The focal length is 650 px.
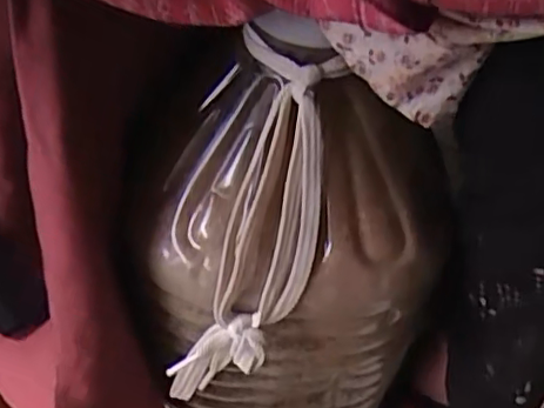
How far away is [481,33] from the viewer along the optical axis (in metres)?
0.248

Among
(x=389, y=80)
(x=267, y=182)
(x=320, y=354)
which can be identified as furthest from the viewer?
(x=320, y=354)

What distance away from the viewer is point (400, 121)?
0.341 meters

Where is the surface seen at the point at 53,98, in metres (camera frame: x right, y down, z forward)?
(-0.092, -0.045, 0.280)

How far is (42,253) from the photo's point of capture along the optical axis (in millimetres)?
333

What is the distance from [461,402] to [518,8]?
0.277m

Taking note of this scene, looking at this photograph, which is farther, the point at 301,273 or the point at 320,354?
the point at 320,354

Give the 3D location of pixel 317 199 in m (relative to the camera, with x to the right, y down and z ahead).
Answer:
(0.022, -0.002, 0.317)

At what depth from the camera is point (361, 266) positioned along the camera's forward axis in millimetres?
329

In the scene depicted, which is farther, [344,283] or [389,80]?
[344,283]

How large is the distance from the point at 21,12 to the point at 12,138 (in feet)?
0.244

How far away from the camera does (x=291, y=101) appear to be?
1.016 ft

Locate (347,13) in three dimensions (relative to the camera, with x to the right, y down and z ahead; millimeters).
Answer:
(27, -68, 233)

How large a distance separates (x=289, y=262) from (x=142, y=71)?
12.8cm

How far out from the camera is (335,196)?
1.060ft

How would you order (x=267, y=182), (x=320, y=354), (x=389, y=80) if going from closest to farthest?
(x=389, y=80) < (x=267, y=182) < (x=320, y=354)

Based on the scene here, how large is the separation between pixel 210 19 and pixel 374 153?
0.362ft

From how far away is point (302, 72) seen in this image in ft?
1.004

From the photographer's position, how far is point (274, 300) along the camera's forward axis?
325 millimetres

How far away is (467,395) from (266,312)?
6.20 inches

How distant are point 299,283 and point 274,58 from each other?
0.110m

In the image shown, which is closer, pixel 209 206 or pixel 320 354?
pixel 209 206

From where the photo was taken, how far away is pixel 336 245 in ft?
1.072
